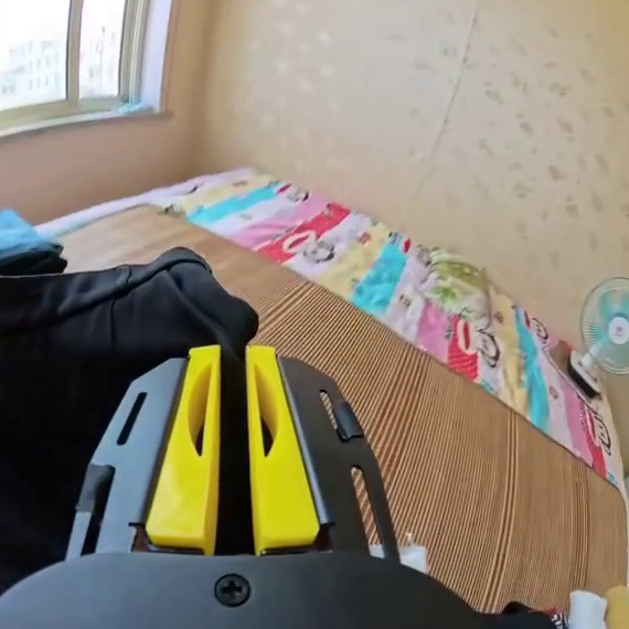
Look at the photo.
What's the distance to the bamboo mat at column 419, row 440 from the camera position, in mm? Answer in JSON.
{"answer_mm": 653}

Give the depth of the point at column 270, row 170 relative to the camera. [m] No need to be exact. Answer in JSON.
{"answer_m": 1.76}

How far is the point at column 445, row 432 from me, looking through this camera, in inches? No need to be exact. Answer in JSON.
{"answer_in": 27}

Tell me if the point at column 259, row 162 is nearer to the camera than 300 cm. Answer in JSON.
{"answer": true}

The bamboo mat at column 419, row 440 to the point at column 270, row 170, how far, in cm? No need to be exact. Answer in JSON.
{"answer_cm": 166}

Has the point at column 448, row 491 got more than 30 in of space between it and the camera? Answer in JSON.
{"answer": false}

